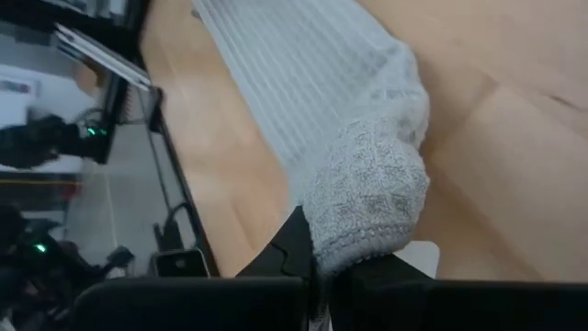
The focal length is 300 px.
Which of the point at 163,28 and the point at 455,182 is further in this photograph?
the point at 163,28

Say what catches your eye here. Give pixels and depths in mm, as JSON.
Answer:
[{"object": "table", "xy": [227, 147], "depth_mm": 272}]

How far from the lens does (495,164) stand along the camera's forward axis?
0.119 meters

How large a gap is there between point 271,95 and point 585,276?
0.191 meters

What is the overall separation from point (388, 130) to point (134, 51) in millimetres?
537

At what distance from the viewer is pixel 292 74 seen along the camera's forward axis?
0.683ft

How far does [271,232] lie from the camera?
0.220m

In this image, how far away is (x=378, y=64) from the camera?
157mm

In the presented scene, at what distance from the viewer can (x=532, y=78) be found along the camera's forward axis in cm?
11.2

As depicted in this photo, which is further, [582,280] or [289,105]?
[289,105]

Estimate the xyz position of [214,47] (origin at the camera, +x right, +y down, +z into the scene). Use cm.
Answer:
(-7.9, -12.2, 30.4)

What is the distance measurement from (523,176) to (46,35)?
0.589 metres

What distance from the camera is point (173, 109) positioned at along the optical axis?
375 millimetres

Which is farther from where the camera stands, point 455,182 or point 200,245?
point 200,245

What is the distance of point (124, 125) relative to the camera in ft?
1.805

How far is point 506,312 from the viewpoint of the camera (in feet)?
0.120

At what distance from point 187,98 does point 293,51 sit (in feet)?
0.597

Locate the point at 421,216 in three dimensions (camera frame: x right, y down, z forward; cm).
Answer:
(6.1, 2.3, 14.0)
